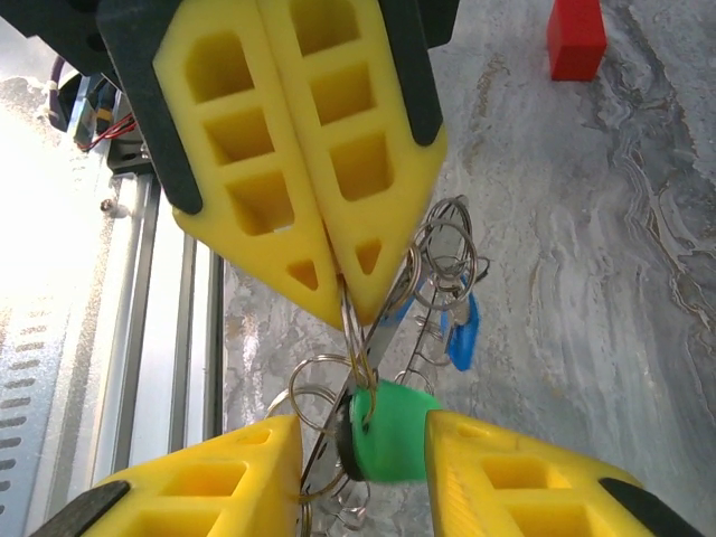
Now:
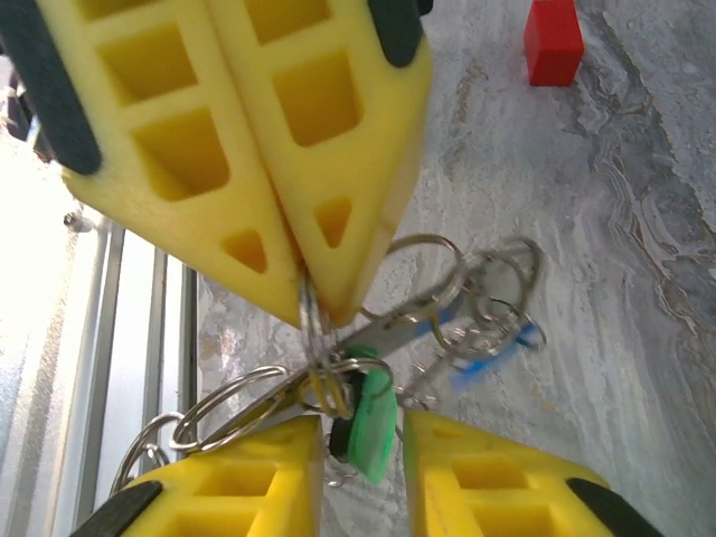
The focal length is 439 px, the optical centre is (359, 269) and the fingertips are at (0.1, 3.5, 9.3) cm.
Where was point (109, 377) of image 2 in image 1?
[141, 353]
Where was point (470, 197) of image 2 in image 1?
[488, 190]
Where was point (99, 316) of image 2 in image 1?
[132, 297]
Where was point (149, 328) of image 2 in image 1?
[178, 309]
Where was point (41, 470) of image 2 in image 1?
[81, 435]
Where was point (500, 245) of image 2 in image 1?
[516, 237]
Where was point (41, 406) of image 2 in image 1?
[81, 378]
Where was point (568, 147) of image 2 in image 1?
[588, 141]
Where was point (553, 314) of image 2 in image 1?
[565, 305]
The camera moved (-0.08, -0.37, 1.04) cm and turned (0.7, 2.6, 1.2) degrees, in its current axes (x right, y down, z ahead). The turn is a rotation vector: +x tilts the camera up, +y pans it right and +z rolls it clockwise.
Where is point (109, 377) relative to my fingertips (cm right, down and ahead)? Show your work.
In image 1: (141, 353)
Lens distortion: small
With the camera's turn undone = (141, 353) rotated by (-0.7, -2.6, -1.2) degrees = (117, 366)
Shift in y = 366 − 377 = -11 px
Pixels from centre = 366 − 269 = 97 px
Depth = (focal length × move down − pixels from centre × move ahead) / shift = (439 × (-0.37) − 97 × 1.04) / (-11) = (-162.43 − 100.88) / (-11) = -263.31 / (-11) = 23.9 cm
Right of the camera ≈ -13.8 cm
Down from the camera ≈ 6.0 cm
From the fingertips = (right, down, depth) − fingertips = (-13.8, 6.0, 23.9) − (0.1, 3.5, 9.3) = (-13.9, 2.5, 14.6) cm
Would closing now pinch that exact spot? no
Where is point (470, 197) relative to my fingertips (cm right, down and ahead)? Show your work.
In image 1: (488, 190)
Lens distortion: small
With the camera's turn undone = (488, 190) rotated by (-0.7, -2.6, -1.2) degrees = (465, 194)
Shift in x = 465 − 470 = -5 px, too small to triangulate
Depth ≈ 27.4 cm
Right of the camera = (x − centre x) × depth / focal length = (470 − 359) × 27.4 / 439 = 6.9 cm
Down from the camera = (y − centre y) × depth / focal length = (197 − 269) × 27.4 / 439 = -4.5 cm
From the fingertips = (right, down, depth) − fingertips = (6.9, -4.5, 27.4) − (0.1, 3.5, 9.3) = (6.8, -8.0, 18.1) cm
Would closing now pinch that exact spot? no
